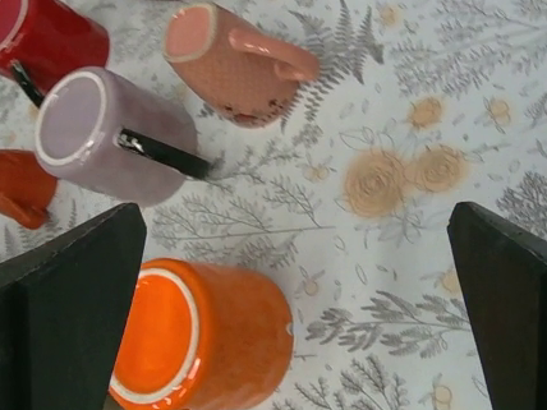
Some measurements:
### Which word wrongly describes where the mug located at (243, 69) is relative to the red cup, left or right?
left

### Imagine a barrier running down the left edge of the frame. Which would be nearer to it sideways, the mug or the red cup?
the red cup

